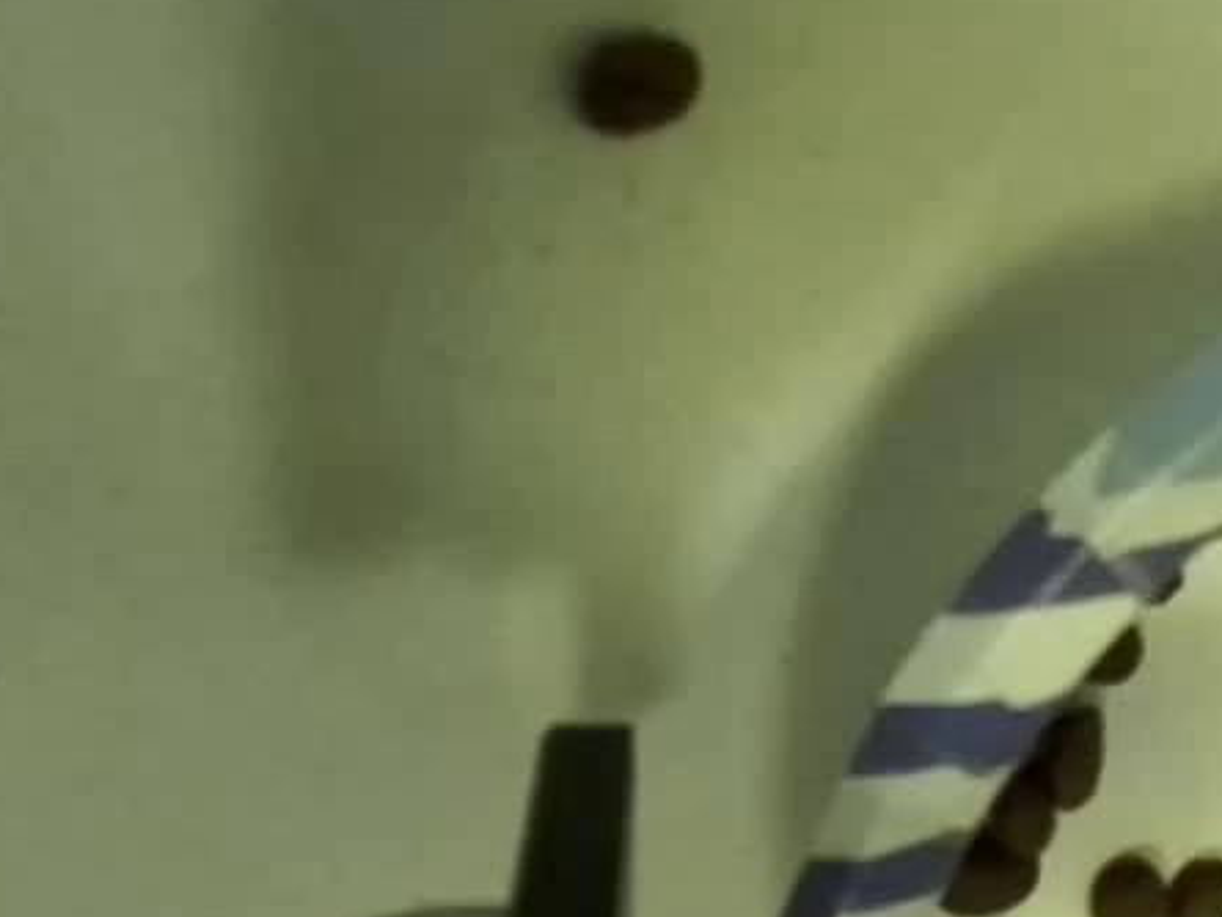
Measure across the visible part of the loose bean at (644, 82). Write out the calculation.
Actual size ≈ 1.1 cm
Opposite edges: (554, 82), (703, 82)
Apparent size = 703 - 554 = 149 px
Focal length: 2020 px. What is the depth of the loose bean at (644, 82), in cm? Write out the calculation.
Depth = focal length * actual size / apparent size = 2020 * 1.1 / 149 = 14.9 cm
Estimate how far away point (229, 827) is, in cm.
17.2
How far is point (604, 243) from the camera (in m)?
0.160
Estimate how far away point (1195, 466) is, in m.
0.147
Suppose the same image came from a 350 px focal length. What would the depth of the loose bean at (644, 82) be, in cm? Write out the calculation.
Depth = focal length * actual size / apparent size = 350 * 1.1 / 149 = 2.6 cm
